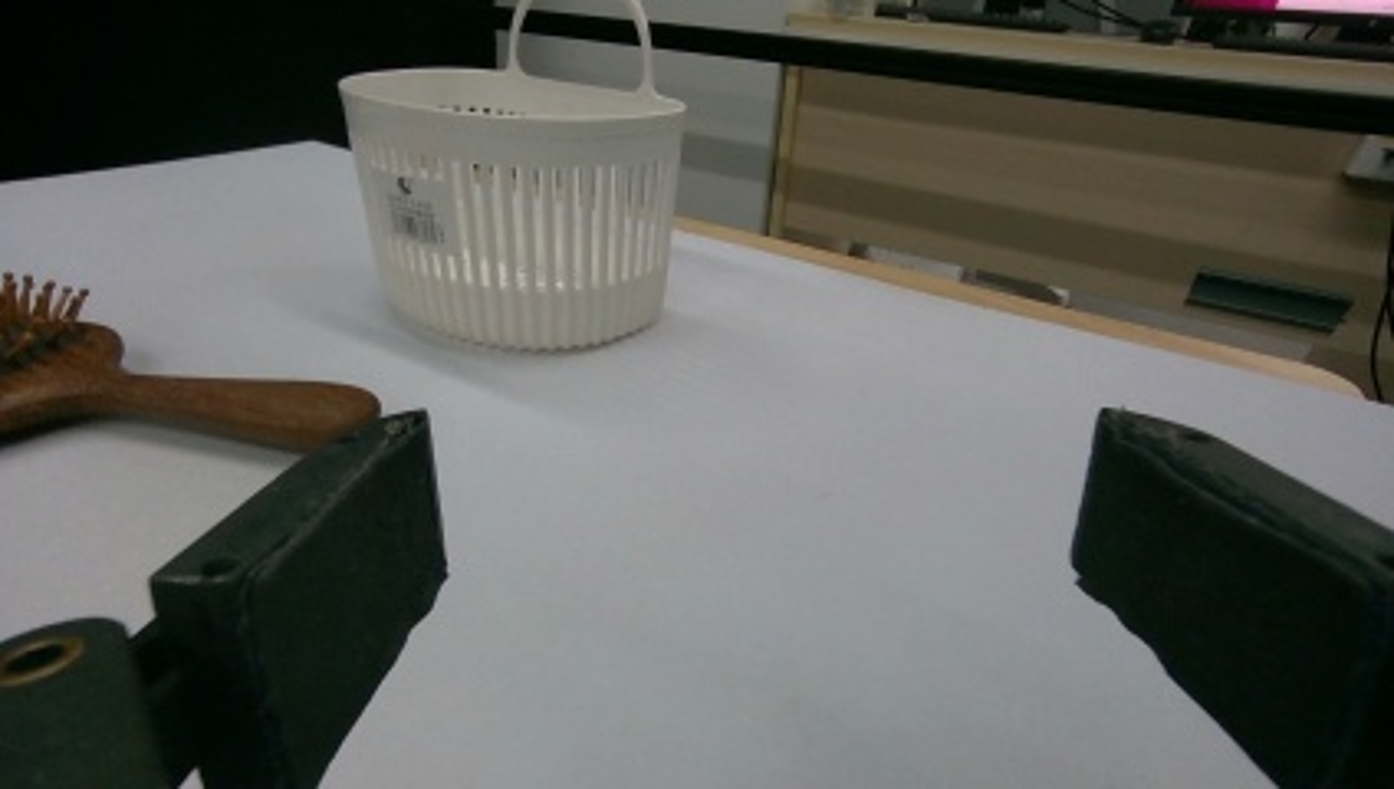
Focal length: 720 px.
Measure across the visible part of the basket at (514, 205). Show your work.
True span ≈ 14.0 cm
Edge pixels: (368, 214), (679, 147)
Apparent span = √((679 - 368)² + (214 - 147)²) = 318 px
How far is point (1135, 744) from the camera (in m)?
0.17
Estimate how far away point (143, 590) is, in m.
0.19
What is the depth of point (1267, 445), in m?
0.30
